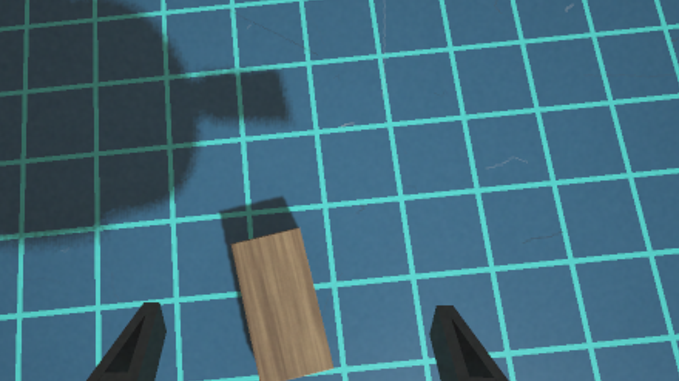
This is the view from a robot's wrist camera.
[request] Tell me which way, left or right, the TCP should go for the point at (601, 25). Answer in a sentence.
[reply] Relative to the end effector, the point at (601, 25) falls on the right.
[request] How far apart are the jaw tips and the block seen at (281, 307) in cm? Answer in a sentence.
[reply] The Euclidean distance from the gripper fingertips to the block seen at (281, 307) is 8.1 centimeters.
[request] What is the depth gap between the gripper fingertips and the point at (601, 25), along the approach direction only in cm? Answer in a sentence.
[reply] Along where the gripper points, the separation between its tips and the point at (601, 25) is 16.1 centimeters.
